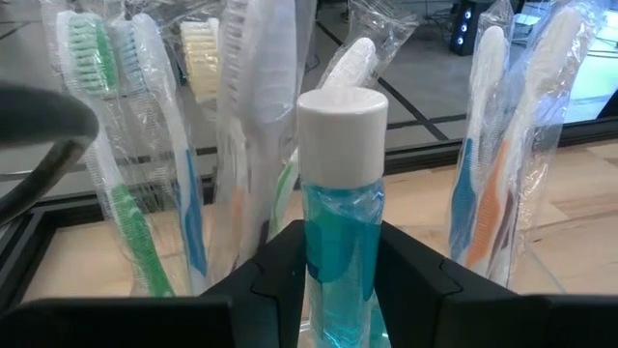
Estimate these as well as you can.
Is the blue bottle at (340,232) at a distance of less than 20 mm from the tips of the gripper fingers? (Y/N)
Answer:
N
